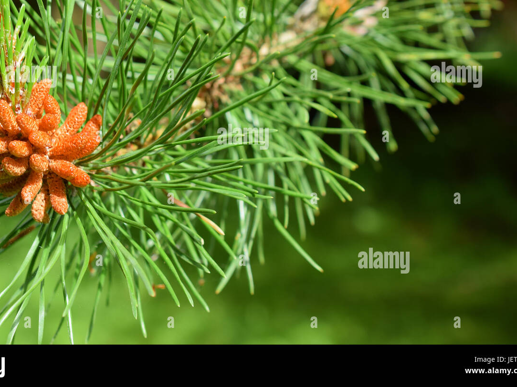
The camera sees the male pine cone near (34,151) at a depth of 17 cm.
